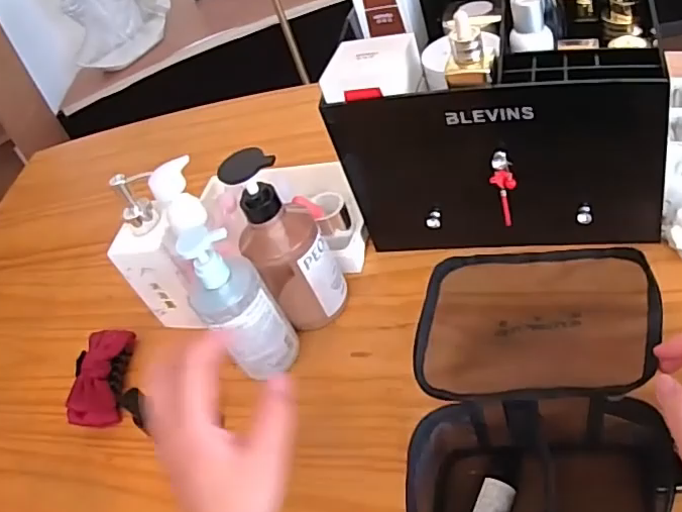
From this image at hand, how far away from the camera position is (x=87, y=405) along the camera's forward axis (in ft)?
2.05

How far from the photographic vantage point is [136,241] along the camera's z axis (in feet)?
2.05

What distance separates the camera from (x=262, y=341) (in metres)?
0.57

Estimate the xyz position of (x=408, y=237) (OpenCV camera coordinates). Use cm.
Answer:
(6.9, -1.8, 63.8)

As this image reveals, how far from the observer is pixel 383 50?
53.8 cm

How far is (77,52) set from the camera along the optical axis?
2005 mm

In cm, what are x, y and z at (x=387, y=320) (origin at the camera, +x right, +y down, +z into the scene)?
(4.7, 6.5, 62.4)

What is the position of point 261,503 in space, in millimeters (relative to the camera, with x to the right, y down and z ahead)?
(-54, 150, 362)

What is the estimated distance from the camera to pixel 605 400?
0.39m

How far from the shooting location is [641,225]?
0.55 metres

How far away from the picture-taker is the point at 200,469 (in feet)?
1.19

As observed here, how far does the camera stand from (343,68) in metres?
0.54
